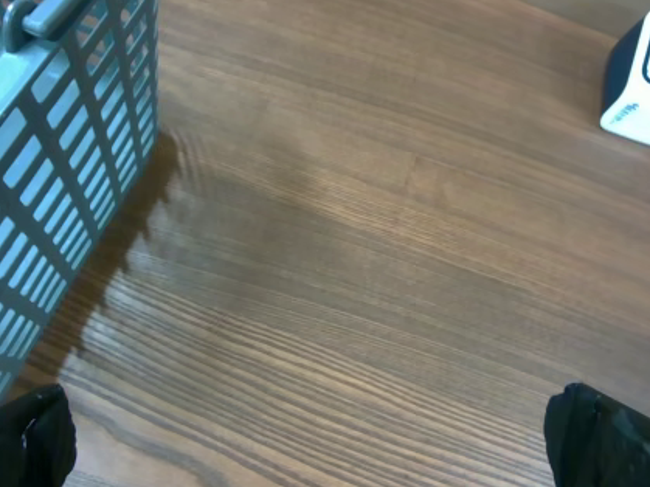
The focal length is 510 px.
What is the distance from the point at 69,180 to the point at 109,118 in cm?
4.9

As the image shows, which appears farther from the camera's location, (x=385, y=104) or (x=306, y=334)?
(x=385, y=104)

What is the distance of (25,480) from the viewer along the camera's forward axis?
83 mm

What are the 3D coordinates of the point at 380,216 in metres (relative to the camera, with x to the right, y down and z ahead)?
(0.054, -0.027, 0.493)

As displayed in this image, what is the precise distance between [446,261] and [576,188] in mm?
184

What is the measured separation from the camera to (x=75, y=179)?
300mm

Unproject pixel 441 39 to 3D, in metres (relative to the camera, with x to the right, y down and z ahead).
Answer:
(0.137, -0.240, 0.588)

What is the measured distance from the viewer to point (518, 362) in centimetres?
46.8

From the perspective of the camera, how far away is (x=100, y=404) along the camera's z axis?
393 mm

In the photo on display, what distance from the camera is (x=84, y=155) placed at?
29.7 centimetres

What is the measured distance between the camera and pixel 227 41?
532 mm

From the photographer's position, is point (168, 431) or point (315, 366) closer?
point (168, 431)

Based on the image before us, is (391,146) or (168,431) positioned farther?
(391,146)

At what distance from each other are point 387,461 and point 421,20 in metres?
0.481

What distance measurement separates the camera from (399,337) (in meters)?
0.455

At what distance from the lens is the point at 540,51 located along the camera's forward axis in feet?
2.002

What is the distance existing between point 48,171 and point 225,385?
225 mm

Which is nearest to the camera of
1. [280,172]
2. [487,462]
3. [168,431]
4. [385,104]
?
[168,431]

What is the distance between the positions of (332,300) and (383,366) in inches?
2.88

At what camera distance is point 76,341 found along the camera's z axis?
0.405m

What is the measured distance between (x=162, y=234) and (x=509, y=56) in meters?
0.451

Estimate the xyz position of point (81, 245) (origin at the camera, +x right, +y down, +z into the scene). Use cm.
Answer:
(-18.3, 0.2, 37.4)

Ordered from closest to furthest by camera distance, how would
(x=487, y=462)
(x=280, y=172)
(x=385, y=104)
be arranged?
(x=487, y=462)
(x=280, y=172)
(x=385, y=104)
